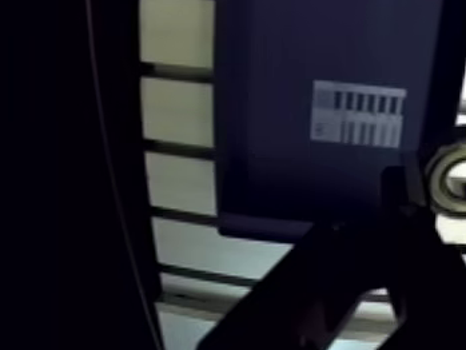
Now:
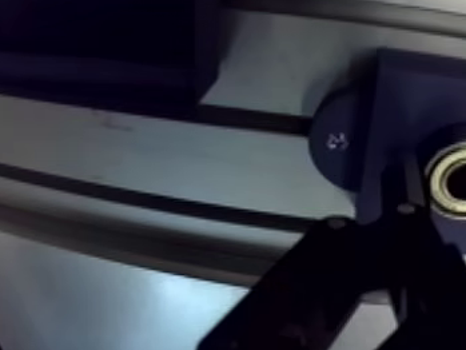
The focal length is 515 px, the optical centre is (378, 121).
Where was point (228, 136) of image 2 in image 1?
hidden
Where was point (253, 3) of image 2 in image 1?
hidden
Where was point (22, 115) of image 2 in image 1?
[254, 244]
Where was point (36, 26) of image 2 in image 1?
[289, 194]
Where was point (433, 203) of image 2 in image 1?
moved
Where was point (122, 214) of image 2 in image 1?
hidden
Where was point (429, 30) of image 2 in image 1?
out of view
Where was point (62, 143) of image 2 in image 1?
hidden
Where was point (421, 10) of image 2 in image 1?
out of view
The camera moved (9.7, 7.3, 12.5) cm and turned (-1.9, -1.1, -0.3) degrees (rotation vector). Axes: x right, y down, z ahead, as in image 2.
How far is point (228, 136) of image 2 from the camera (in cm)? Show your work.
Same point in image 1: hidden, so can't triangulate
Estimated depth ≈ 21.0 cm
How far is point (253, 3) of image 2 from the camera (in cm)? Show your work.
Same point in image 1: hidden, so can't triangulate
Estimated depth ≈ 19.0 cm
